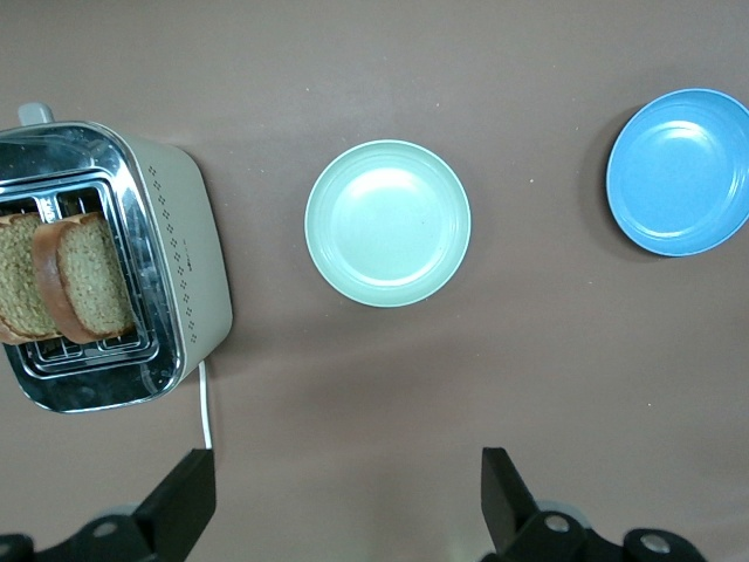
Suppose the right side of the image were blacked out. Would the toaster be hidden? no
If someone crossed the toaster over to the gripper's opposite side, would it move left or right as seen by the camera? right
